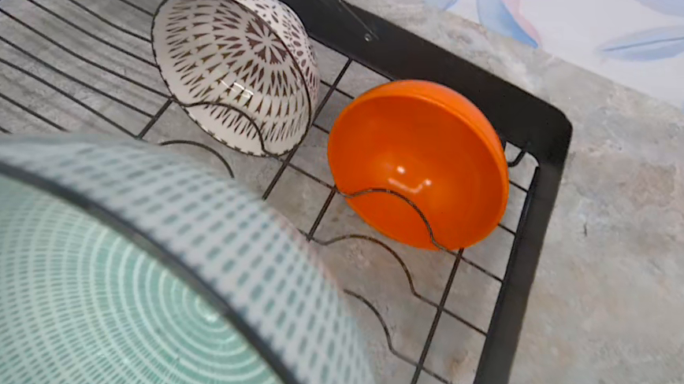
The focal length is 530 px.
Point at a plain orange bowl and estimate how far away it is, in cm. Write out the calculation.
Position in the image: (415, 144)
Edges: (355, 99), (489, 232)
Apparent span = sqrt((489 - 355)^2 + (232 - 99)^2) = 189 px
True span: about 11.0 cm
Depth = focal length * true span / apparent span = 530 * 11.0 / 189 = 30.8 cm
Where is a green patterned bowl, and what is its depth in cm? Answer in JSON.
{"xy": [90, 351], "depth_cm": 12.9}
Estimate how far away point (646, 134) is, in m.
0.456
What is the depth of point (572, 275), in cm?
37.6
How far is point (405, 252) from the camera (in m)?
0.349
